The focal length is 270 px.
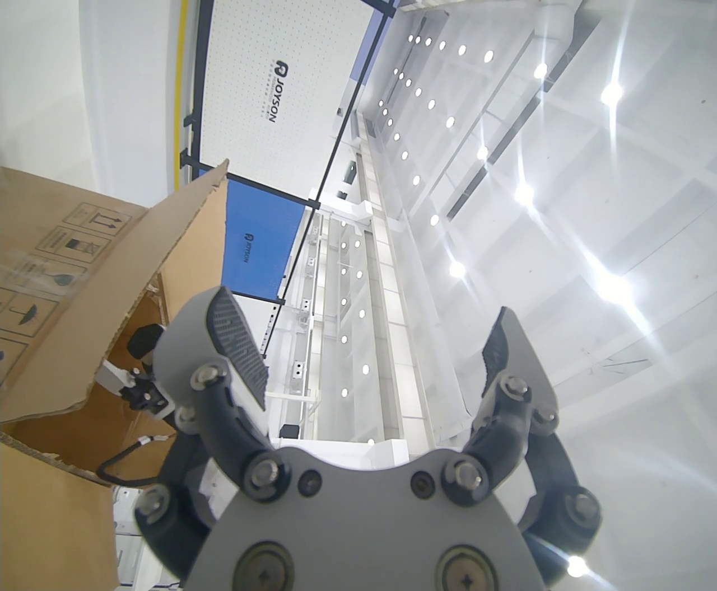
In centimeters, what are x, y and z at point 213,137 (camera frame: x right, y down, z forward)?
(-122.7, -126.8, 208.6)

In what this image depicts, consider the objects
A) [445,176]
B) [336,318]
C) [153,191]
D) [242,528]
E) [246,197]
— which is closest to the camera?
[242,528]

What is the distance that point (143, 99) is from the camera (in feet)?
4.619

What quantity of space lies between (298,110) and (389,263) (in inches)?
196.45

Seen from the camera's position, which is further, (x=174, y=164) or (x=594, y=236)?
(x=594, y=236)

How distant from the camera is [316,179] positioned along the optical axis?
239.0cm

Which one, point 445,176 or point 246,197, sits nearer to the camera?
point 246,197

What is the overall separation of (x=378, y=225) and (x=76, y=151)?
7.204 metres

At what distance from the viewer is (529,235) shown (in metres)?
4.365

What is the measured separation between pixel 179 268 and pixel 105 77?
57.71 inches

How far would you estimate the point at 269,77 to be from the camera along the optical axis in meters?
1.817

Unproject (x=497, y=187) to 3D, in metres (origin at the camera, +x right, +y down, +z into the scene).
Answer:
(2.458, -2.013, 4.947)

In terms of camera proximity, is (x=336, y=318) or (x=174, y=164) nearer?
(x=174, y=164)

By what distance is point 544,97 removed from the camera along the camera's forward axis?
4093mm

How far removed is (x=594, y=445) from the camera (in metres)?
3.067

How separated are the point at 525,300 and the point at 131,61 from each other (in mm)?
5022

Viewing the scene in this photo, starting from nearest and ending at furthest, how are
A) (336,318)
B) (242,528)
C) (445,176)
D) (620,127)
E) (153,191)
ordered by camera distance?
(242,528) → (153,191) → (620,127) → (445,176) → (336,318)

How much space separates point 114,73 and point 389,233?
21.193ft

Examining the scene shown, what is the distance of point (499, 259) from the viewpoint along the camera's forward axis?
484.0 centimetres

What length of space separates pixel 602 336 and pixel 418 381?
10.241ft

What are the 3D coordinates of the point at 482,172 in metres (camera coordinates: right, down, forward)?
(2.287, -2.414, 5.201)

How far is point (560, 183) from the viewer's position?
153.29 inches

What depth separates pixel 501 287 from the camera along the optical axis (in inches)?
186.37
